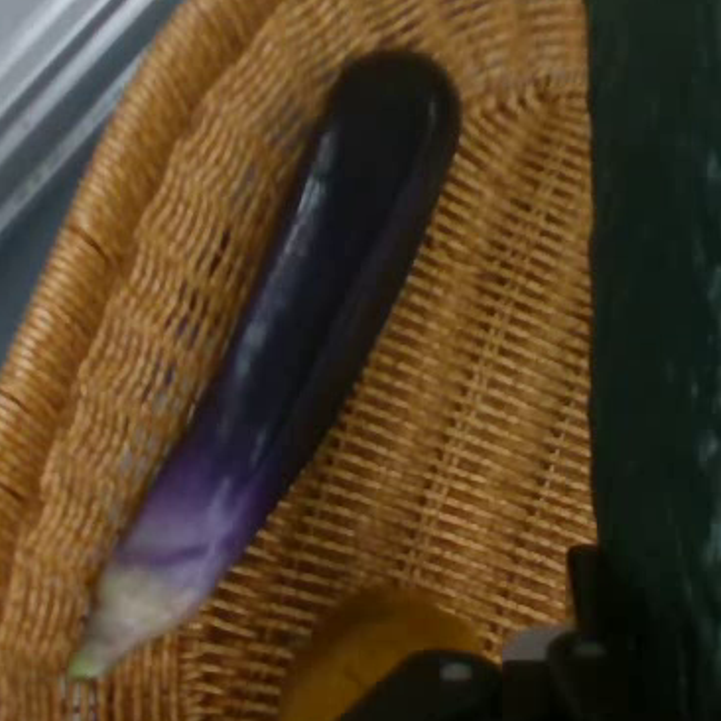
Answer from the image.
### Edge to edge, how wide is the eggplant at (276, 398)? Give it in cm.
Approximately 3.6cm.

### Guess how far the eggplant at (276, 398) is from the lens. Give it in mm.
345mm or so.

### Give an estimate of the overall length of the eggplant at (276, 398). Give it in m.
Approximately 0.191m.

